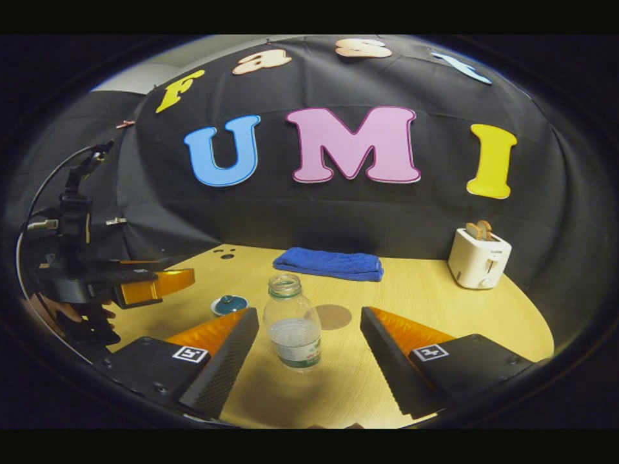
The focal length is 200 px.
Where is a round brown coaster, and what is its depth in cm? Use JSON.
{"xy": [334, 314], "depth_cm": 39.8}
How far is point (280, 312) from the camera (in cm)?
18.8
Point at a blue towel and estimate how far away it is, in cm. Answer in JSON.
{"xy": [357, 266], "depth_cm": 57.2}
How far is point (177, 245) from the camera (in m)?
0.702
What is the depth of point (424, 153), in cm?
38.5
